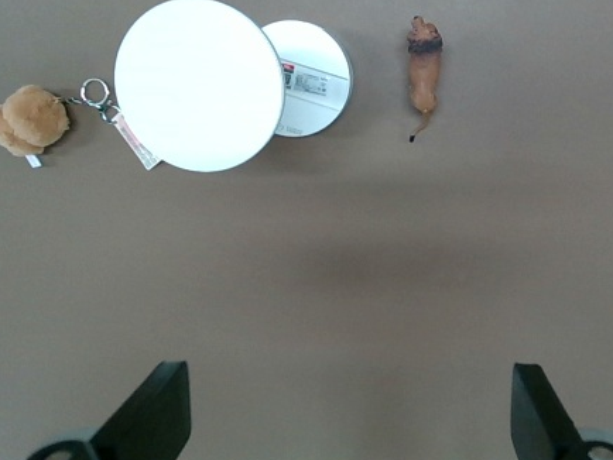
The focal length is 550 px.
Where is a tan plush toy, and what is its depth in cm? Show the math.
Position in the image: (30, 122)
Opposite edges: (10, 96), (47, 144)
Size in the image = √((47 - 10)² + (144 - 96)²) = 61 px
Physical size ≈ 5.9 cm
Depth = focal length · physical size / size in the image = 550 · 5.9 / 61 = 53.2 cm
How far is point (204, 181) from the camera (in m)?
0.611
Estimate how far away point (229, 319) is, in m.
0.644
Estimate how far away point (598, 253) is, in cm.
61.5
